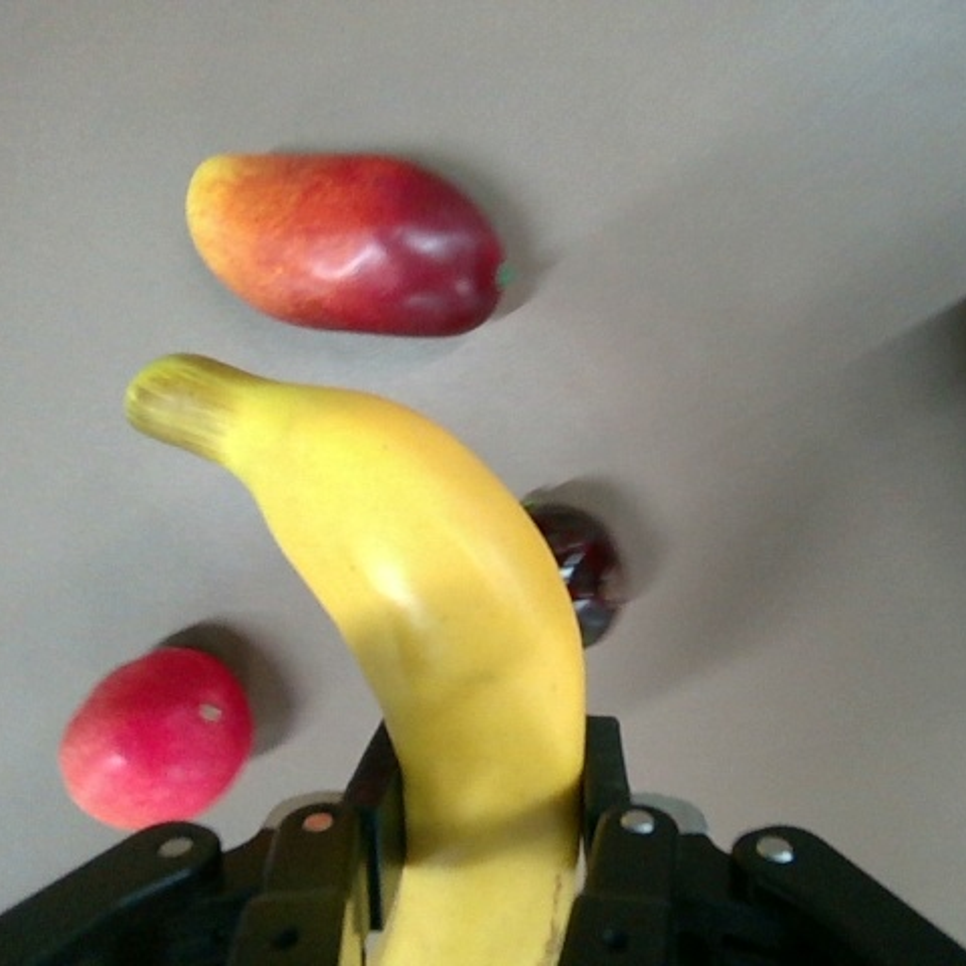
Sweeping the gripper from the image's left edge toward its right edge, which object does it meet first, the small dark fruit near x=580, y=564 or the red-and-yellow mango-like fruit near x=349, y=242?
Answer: The red-and-yellow mango-like fruit.
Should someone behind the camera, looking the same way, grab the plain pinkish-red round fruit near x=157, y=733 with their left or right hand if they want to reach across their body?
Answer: Right.
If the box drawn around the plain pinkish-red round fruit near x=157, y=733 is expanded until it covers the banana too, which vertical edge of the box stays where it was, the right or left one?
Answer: Left.
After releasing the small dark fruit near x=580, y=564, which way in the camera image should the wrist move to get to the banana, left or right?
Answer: Left.
